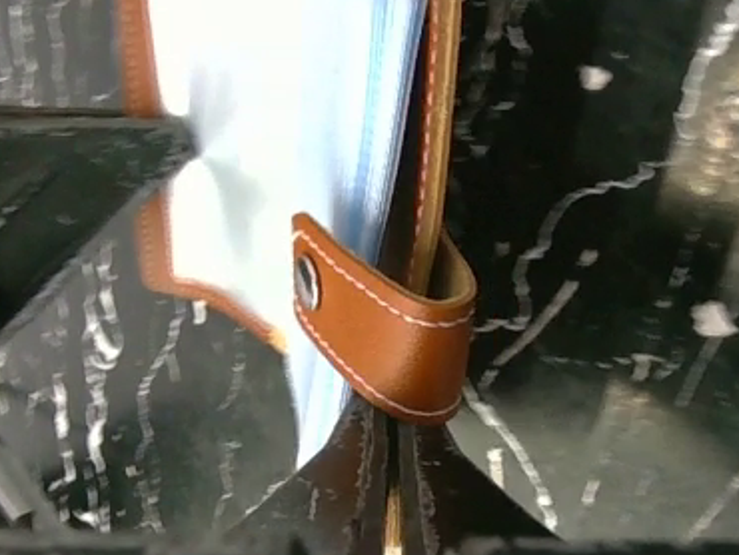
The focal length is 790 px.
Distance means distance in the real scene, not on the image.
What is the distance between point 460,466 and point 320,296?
0.126 feet

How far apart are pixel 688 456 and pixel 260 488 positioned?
0.495 feet

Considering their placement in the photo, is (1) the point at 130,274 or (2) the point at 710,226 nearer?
(2) the point at 710,226

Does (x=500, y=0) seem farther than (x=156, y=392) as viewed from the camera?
No

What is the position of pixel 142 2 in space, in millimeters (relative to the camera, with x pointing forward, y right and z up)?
(216, -61, 74)

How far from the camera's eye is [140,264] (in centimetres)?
28.2

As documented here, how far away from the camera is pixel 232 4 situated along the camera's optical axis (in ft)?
0.63

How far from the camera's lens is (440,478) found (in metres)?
0.10

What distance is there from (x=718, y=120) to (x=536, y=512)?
0.09 meters

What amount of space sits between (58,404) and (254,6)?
0.25 meters

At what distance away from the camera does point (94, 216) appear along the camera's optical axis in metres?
0.22

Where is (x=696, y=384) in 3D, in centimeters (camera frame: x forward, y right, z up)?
(13.9, 6.0, -2.0)

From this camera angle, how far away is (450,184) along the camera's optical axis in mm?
172

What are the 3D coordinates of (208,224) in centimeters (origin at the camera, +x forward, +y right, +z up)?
(23.3, -4.7, 1.5)

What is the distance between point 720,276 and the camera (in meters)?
0.13

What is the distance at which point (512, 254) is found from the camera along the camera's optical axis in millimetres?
164

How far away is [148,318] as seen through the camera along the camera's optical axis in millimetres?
286

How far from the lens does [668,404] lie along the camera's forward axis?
14.4 centimetres

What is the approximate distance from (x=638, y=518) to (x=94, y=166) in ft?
0.55

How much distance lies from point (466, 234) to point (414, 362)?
62 mm

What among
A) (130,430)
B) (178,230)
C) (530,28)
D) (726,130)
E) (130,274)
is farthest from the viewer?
(130,430)

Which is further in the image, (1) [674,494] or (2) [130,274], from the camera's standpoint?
(2) [130,274]

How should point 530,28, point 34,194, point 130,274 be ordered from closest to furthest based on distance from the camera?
point 530,28
point 34,194
point 130,274
